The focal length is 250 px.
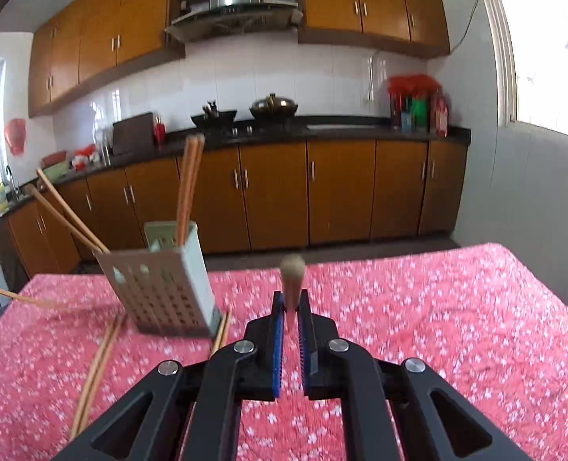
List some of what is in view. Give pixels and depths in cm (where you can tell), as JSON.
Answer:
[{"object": "wooden chopstick seen end-on", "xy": [292, 276]}, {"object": "holder", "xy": [158, 290], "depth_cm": 25.1}]

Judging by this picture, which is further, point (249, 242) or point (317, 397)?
point (249, 242)

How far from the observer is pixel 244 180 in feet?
4.48

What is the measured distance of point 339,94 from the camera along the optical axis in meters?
1.66

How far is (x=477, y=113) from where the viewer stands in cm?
112.0

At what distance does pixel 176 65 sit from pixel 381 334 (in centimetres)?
210.1

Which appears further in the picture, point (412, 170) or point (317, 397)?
point (412, 170)

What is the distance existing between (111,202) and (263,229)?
3.499ft

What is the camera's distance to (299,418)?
189mm

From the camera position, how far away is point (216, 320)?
30.8 centimetres

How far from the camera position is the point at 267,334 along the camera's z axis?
0.271 feet

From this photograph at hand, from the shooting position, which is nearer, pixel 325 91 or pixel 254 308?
pixel 254 308

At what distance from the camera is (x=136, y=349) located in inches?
10.27

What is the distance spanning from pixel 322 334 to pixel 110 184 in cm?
171.0

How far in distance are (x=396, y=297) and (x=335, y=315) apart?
103 millimetres

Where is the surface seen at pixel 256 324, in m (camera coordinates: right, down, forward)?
(-0.011, 0.037, 0.092)

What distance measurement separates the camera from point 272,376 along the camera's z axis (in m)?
0.06

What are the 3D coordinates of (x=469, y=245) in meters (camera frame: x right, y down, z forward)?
(1.322, 0.096, 1.396)
